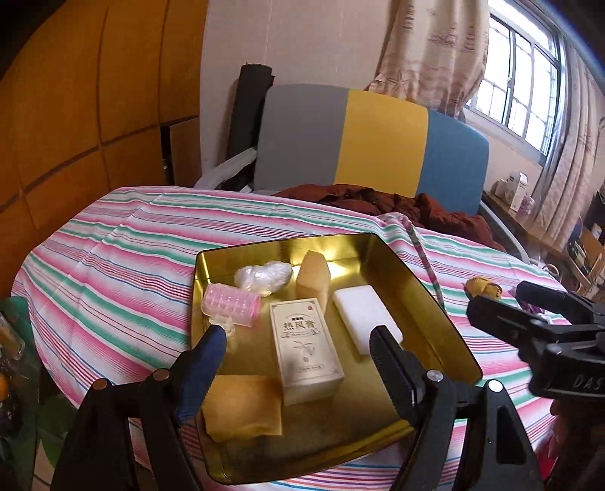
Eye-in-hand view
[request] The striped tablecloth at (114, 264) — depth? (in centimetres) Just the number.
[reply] 33.1
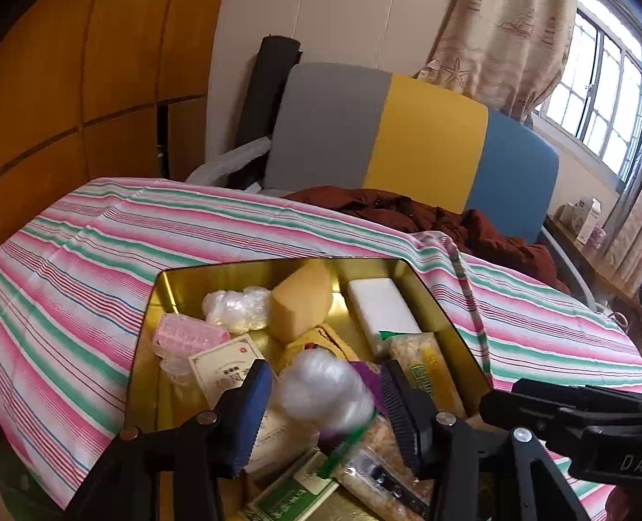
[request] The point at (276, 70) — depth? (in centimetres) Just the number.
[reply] 92.1
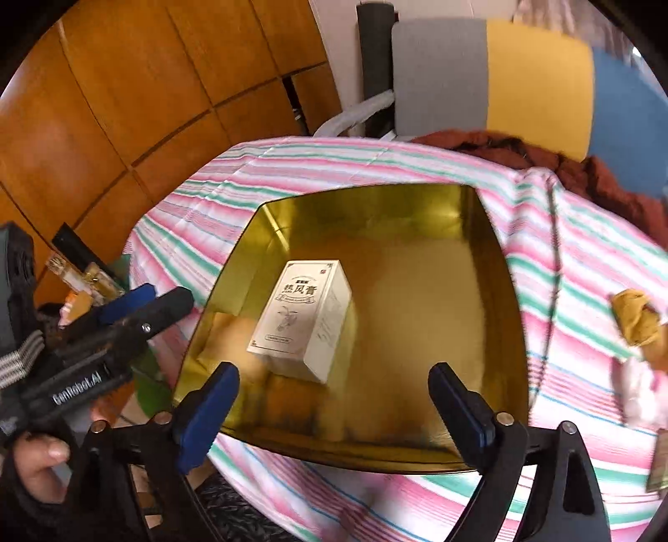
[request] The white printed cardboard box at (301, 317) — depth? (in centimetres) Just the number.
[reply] 19.4
